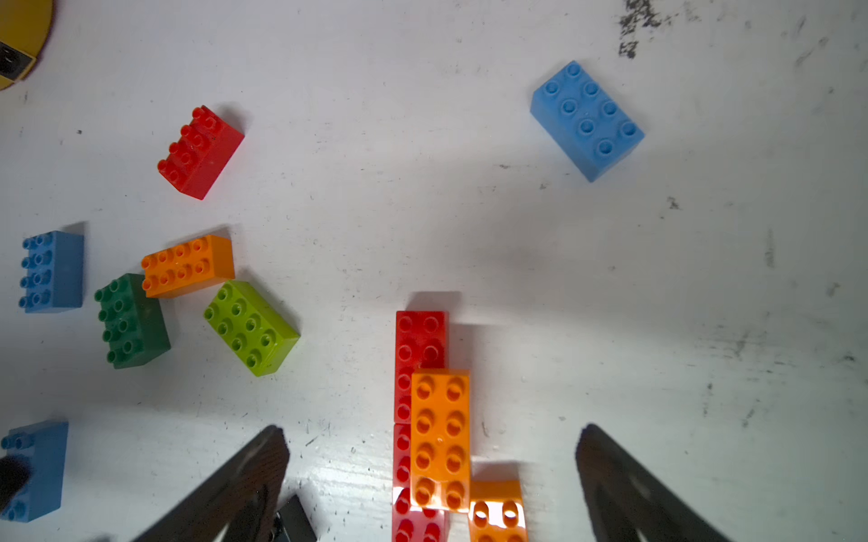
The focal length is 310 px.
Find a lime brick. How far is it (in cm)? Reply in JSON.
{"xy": [251, 328], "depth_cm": 21.3}
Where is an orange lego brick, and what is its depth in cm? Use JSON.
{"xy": [194, 266], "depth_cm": 22.6}
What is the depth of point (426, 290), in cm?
21.2
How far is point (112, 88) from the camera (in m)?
0.300
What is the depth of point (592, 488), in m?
0.087
